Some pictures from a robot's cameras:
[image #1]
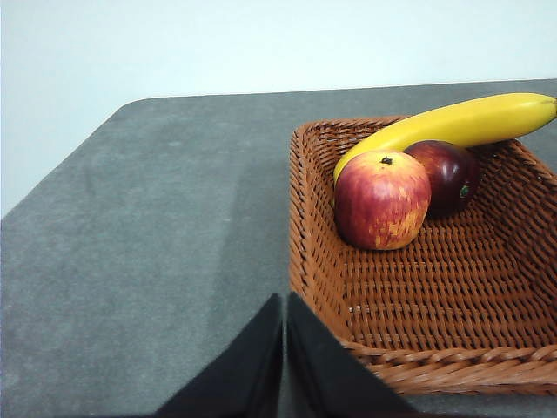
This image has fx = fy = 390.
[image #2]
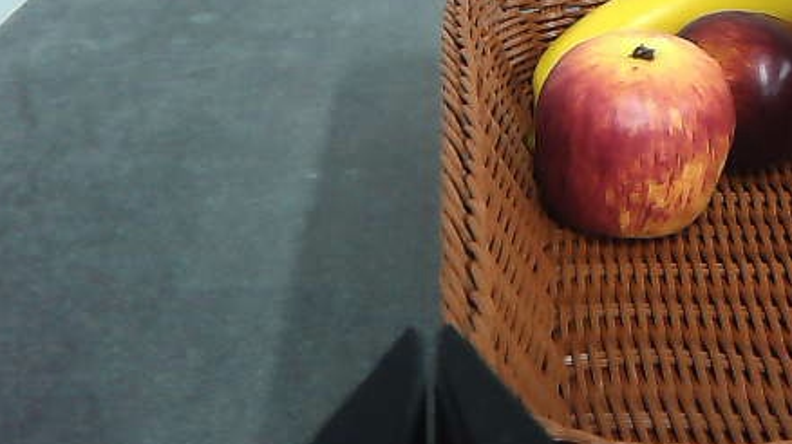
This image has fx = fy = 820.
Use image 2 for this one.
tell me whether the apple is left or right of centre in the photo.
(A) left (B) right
B
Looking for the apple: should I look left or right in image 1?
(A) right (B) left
A
